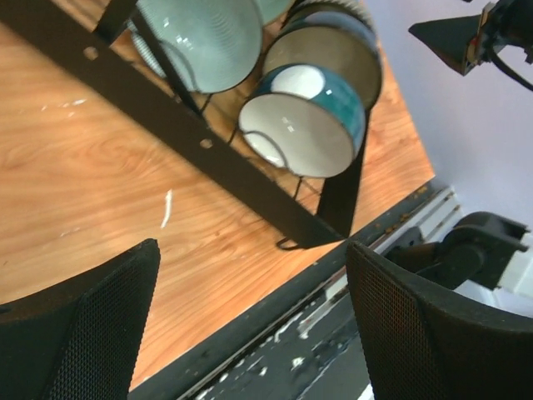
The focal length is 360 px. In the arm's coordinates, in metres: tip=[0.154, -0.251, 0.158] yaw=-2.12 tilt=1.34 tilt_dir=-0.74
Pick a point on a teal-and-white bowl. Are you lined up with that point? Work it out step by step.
Teal-and-white bowl: pixel (301, 114)
Going straight down, the gripper lands at: (120, 290)
Error right in the picture: about 0.104 m
Error up in the picture: about 0.155 m
Picture right, in the arm's axes = (cos(yaw), sin(yaw)) = (cos(-2.12), sin(-2.12)) = (-0.522, -0.853)
Picture up, in the arm's axes = (-sin(yaw), cos(yaw)) = (0.853, -0.522)
Move = error right * picture right + error up * picture up = 0.104 * (-0.522, -0.853) + 0.155 * (0.853, -0.522) = (0.078, -0.170) m
Goal = tip + move = (0.154, -0.251) + (0.078, -0.170) = (0.232, -0.421) m
Distance to move = sqrt(0.078^2 + (-0.170)^2) = 0.187 m
Lined up (within 0.02 m)? 0.187 >= 0.02, so no
